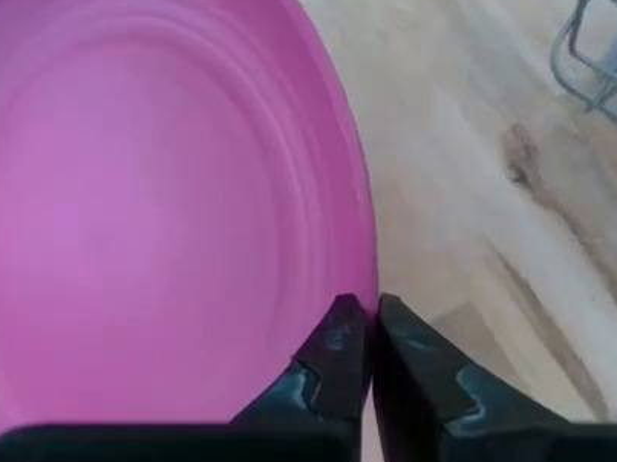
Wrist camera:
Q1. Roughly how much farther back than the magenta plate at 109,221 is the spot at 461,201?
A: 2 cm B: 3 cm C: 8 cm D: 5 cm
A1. C: 8 cm

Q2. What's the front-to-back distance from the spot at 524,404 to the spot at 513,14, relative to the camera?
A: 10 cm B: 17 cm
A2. B: 17 cm

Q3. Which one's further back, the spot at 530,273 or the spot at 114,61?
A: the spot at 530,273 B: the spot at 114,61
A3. A: the spot at 530,273

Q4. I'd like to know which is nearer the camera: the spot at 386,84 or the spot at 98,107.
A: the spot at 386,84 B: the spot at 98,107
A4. B: the spot at 98,107

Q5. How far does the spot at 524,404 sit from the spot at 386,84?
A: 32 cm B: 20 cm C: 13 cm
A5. B: 20 cm

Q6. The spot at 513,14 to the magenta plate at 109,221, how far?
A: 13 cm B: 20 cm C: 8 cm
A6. B: 20 cm

